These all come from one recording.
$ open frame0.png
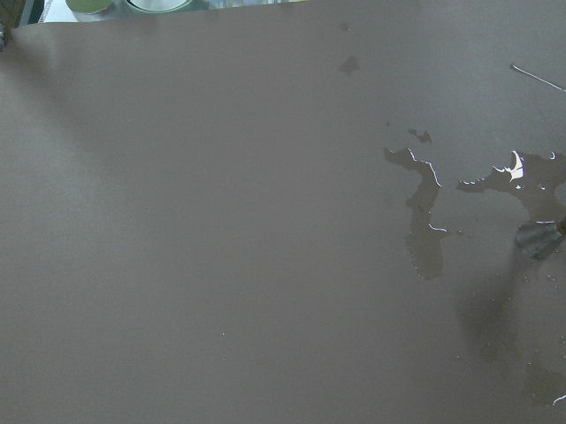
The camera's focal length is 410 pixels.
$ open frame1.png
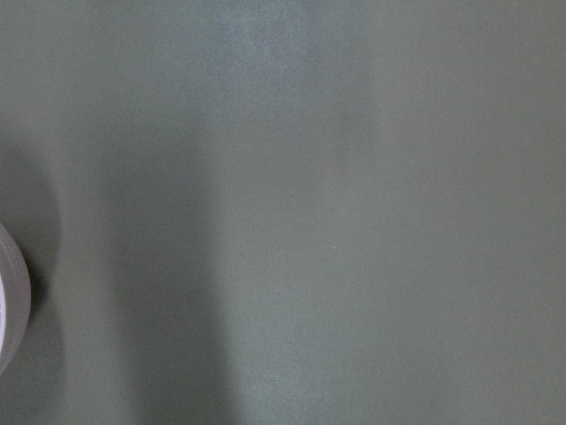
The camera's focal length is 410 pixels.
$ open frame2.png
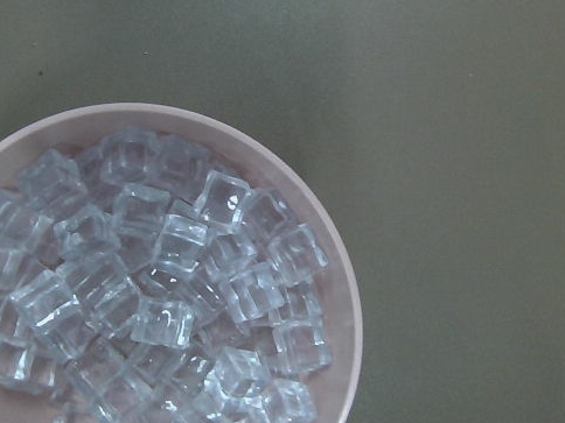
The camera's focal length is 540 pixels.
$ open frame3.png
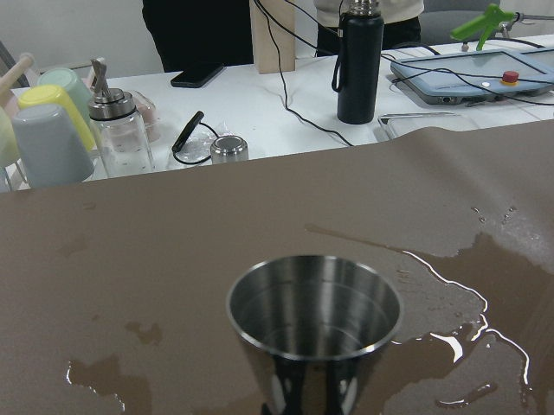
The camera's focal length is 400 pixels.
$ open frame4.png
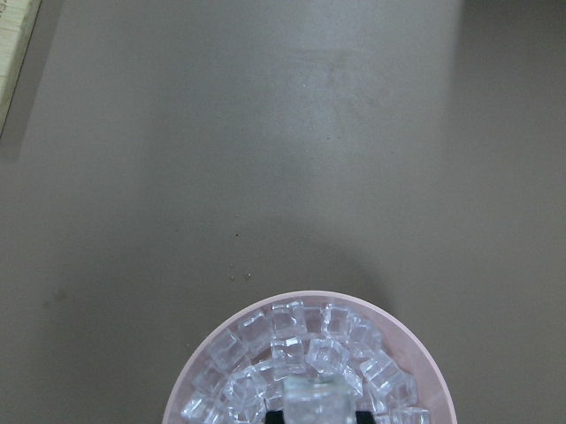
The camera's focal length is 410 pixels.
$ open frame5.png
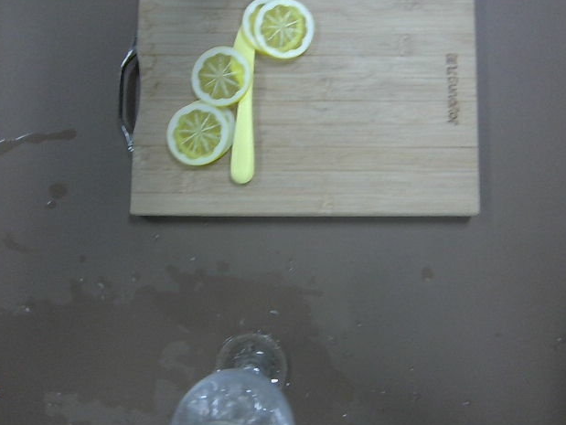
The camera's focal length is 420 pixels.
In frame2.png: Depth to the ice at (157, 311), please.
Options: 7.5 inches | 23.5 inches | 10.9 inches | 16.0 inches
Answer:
10.9 inches
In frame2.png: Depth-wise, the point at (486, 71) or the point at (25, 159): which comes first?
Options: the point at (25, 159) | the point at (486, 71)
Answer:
the point at (25, 159)
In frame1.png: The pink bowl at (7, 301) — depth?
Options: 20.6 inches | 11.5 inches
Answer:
11.5 inches
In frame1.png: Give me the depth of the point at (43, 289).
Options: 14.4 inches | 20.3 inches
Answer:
14.4 inches
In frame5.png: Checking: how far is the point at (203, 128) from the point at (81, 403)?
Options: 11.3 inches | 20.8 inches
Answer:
11.3 inches
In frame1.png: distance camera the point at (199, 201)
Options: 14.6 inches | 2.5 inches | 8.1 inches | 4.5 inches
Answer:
14.6 inches
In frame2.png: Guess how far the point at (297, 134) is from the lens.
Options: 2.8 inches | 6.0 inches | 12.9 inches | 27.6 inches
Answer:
12.9 inches
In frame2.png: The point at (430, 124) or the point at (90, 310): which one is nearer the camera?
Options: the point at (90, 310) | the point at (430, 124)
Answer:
the point at (90, 310)
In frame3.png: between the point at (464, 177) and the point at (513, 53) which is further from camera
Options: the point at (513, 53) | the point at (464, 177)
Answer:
the point at (513, 53)
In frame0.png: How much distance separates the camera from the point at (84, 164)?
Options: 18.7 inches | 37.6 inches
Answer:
18.7 inches
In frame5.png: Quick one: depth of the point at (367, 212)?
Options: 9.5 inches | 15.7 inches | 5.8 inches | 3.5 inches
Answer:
15.7 inches
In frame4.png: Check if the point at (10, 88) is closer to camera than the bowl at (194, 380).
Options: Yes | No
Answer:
No
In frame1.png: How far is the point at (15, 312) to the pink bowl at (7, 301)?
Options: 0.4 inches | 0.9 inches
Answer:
0.9 inches
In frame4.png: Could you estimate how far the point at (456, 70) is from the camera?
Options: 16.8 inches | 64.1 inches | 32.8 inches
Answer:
16.8 inches
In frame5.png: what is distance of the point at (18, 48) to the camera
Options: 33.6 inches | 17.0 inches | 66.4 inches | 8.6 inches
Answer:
17.0 inches
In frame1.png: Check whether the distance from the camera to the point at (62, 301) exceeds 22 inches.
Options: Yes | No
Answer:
No
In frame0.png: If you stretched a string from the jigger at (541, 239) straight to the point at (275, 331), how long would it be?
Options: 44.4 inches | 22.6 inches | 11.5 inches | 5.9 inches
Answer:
11.5 inches
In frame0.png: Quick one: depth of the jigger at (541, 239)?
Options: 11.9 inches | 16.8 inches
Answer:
16.8 inches
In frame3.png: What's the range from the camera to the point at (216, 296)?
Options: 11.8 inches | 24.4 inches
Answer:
11.8 inches
